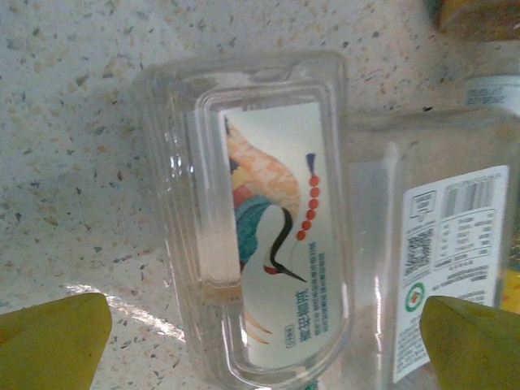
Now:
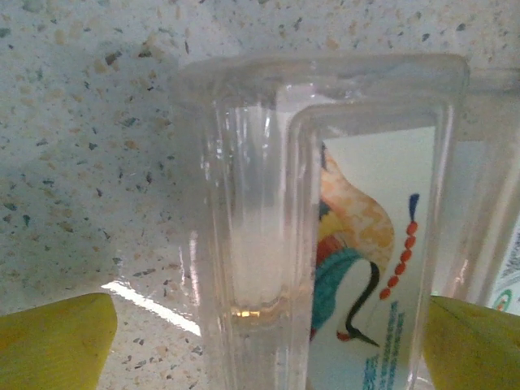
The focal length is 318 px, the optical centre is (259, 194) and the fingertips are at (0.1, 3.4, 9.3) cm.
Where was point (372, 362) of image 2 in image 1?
[302, 296]
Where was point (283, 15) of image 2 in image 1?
[220, 36]
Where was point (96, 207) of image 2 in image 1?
[76, 203]
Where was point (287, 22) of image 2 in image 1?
[223, 41]
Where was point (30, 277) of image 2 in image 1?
[23, 266]
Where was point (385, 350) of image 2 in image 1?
[312, 286]
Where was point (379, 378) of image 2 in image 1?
[312, 311]
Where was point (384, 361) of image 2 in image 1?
[314, 296]
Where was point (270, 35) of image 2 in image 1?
[210, 52]
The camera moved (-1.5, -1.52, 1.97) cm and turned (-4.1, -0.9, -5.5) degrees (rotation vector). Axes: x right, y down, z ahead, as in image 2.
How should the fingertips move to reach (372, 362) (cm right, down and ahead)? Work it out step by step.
Same point in image 1: (302, 296)
Lens distortion: small
Without the rotation = (302, 296) rotated by (4.1, 0.9, 5.5) degrees = (297, 275)
Disparity in y = 275 - 362 = -87 px
Pixels from centre = 275 - 194 = 81 px
Depth = (focal length × move down - pixels from centre × move ahead) / disparity = (318 × (-1.52) - 81 × 1.97) / (-87) = (-483.36 - 159.57) / (-87) = -642.93 / (-87) = 7.4 cm
Right of the camera = (x - centre x) × depth / focal length = (372 - 259) × 7.4 / 318 = 2.6 cm
Down from the camera = (y - centre y) × depth / focal length = (362 - 194) × 7.4 / 318 = 3.9 cm
Offset = (right, down, depth) - fingertips = (2.6, 3.9, 7.4) - (0.1, 3.4, 9.3) = (2.5, 0.5, -1.9) cm
Between the fingers? maybe
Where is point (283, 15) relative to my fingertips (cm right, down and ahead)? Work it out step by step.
Same point in image 1: (220, 36)
Lens distortion: small
Without the rotation = (220, 36) rotated by (4.1, 0.9, 5.5) degrees = (241, 4)
Disparity in x = 241 - 283 = -42 px
Pixels from centre = 241 - 259 = -18 px
Depth = (focal length × move right - pixels from centre × move ahead) / disparity = (318 × (-1.5) - (-18) × 1.97) / (-42) = (-477 - (-35.46)) / (-42) = -441.54 / (-42) = 10.5 cm
Right of the camera = (x - centre x) × depth / focal length = (283 - 259) × 10.5 / 318 = 0.8 cm
Down from the camera = (y - centre y) × depth / focal length = (15 - 194) × 10.5 / 318 = -5.9 cm
Offset = (right, down, depth) - fingertips = (0.8, -5.9, 10.5) - (0.1, 3.4, 9.3) = (0.7, -9.3, 1.2) cm
Between the fingers? no
